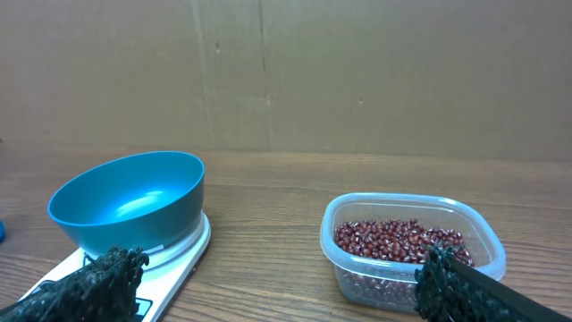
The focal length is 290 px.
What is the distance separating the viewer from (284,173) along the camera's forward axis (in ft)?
1.81

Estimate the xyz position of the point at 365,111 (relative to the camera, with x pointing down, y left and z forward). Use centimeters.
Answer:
(-9.5, -16.2, 57.7)

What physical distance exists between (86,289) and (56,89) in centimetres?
86.0

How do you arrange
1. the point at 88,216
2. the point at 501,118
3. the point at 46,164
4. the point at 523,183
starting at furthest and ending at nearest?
the point at 46,164, the point at 501,118, the point at 523,183, the point at 88,216

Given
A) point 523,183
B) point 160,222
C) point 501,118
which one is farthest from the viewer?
point 501,118

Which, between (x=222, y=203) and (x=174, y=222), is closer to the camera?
(x=174, y=222)

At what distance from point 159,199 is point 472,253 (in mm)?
385

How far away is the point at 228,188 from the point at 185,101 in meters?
0.26

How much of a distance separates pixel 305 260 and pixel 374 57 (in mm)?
388

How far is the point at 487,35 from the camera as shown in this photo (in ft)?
1.58

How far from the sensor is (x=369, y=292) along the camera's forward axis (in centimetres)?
26.6

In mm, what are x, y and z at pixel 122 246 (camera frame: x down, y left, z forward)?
(86, 158, 284)

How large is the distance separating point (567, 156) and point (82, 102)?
1048mm

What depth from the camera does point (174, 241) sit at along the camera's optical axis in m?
0.33

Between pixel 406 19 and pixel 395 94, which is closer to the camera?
pixel 406 19

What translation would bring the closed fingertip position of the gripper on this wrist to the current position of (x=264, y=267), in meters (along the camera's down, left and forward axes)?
(0.093, 0.023, 0.245)

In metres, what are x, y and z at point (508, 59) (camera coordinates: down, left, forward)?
(-0.169, -0.382, 0.488)

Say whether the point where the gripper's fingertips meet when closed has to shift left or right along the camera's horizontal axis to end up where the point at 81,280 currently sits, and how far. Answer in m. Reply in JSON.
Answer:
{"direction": "left", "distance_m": 0.049}

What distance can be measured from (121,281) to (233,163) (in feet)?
1.74

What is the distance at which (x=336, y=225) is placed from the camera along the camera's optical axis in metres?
0.33

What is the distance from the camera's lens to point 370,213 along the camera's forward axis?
1.109 ft

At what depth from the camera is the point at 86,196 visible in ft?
1.18

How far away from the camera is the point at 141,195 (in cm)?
41.0

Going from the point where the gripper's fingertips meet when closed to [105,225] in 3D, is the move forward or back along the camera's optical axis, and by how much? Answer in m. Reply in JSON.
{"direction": "forward", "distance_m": 0.172}

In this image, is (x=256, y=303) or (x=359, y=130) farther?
(x=359, y=130)

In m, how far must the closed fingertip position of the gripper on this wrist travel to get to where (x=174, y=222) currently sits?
0.24

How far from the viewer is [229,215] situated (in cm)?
44.2
